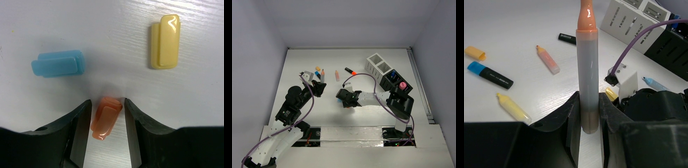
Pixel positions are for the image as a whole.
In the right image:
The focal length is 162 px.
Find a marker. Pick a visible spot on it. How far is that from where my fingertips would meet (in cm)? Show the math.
Where the fingertips would meet: pixel (590, 94), depth ≈ 14.9 cm
Marker: pixel (587, 58), depth ≈ 10.1 cm
Forward = object depth - fingertip depth = 10.1 - 14.9 = -4.8 cm
Right of the fingertips ≈ 0.0 cm
Down from the fingertips ≈ -2.8 cm
Total distance = √(forward² + right² + down²) = √((-4.8)² + 0.0² + (-2.8)²) = 5.6 cm
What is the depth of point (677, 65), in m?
0.550
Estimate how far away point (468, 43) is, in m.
0.415
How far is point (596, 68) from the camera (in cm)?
10.9
